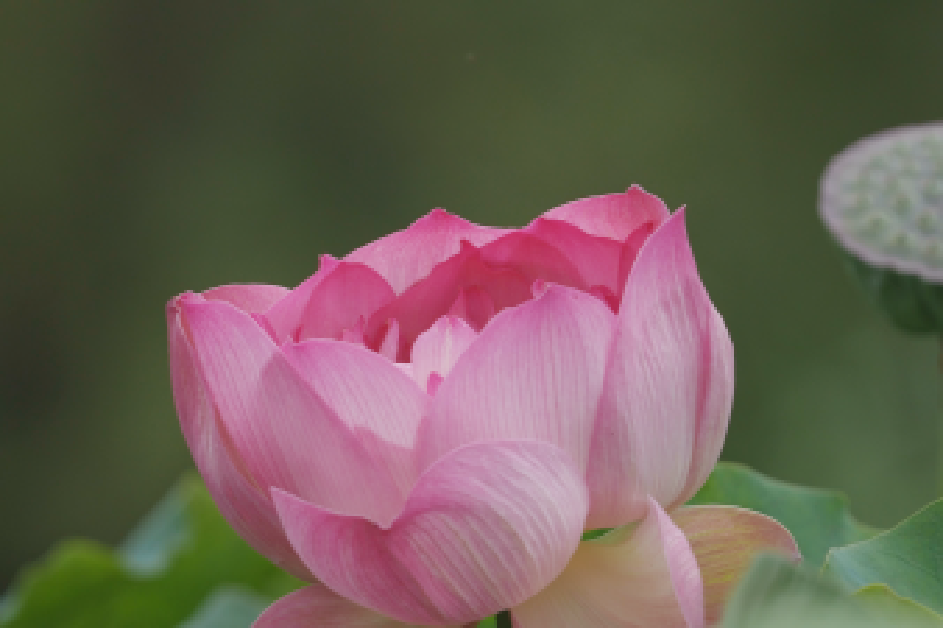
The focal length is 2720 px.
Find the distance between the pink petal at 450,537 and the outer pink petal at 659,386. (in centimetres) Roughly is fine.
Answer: Looks like 8 cm.
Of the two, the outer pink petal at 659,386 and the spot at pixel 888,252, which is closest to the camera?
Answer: It's the outer pink petal at 659,386.
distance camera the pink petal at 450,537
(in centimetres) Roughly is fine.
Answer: The pink petal at 450,537 sits about 83 cm away.
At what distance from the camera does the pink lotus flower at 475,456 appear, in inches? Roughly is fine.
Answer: Depth: 32 in.
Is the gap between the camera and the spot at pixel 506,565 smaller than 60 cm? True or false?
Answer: False.
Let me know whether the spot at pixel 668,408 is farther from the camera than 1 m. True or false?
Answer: False.
